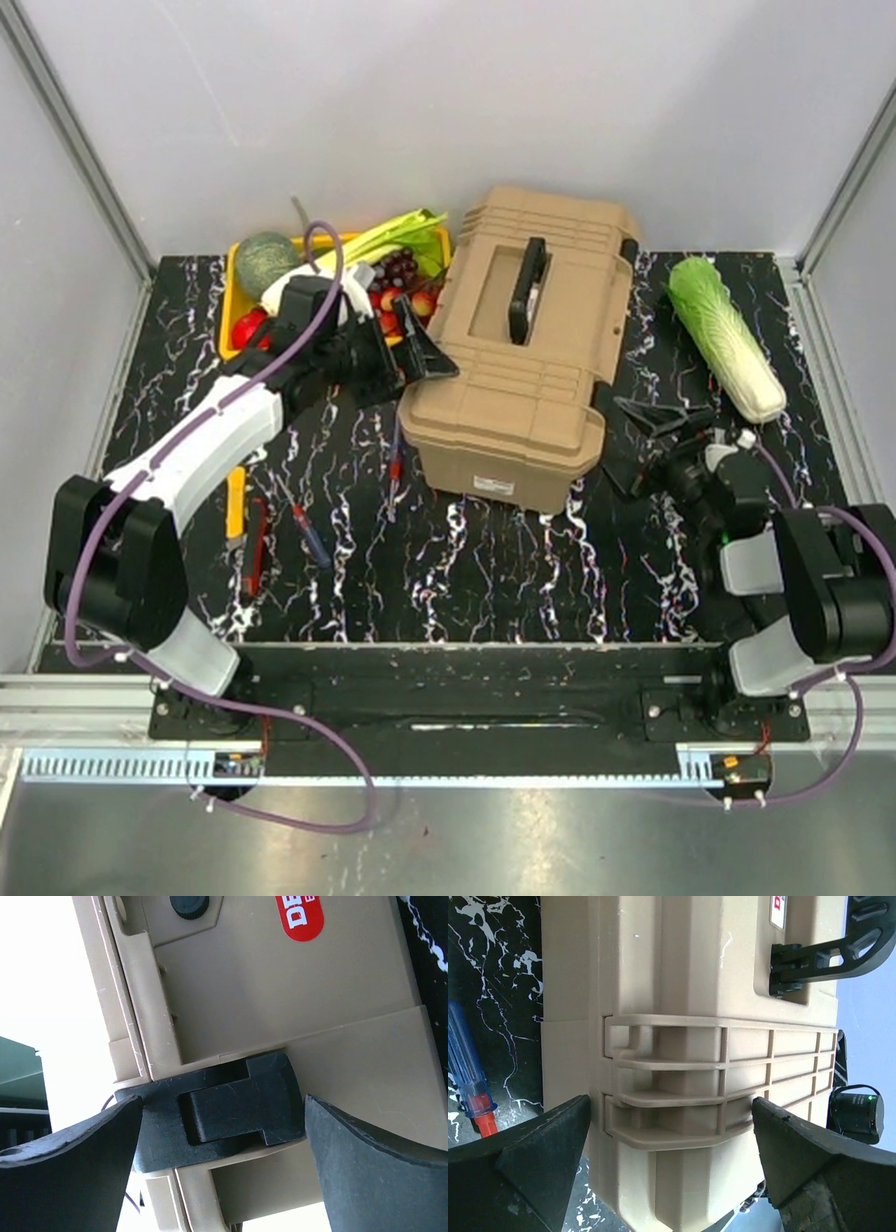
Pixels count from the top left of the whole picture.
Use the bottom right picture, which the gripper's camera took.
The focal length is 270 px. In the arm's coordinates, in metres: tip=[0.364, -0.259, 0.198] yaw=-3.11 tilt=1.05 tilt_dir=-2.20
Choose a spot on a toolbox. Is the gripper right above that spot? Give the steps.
Toolbox: pixel (679, 1022)
Spot straight below the gripper: (669, 1101)
Gap right in the image ≈ -0.015 m (measured parallel to the ground, though from here the point appears right of the landing spot)
Gap up in the image ≈ 0.041 m
Image right, in the arm's axes = (cos(yaw), sin(yaw)) = (cos(-3.11), sin(-3.11)) = (-1.000, -0.032)
Image up, in the arm's axes = (-sin(yaw), cos(yaw)) = (0.032, -1.000)
Move = gap right * image right + gap up * image up = -0.015 * (-1.000, -0.032) + 0.041 * (0.032, -1.000) = (0.016, -0.041) m
Goal = tip + move = (0.364, -0.259) + (0.016, -0.041) = (0.380, -0.300) m
Distance to move = sqrt(0.016^2 + (-0.041)^2) = 0.044 m
Lined up (within 0.02 m)? 0.044 >= 0.02, so no
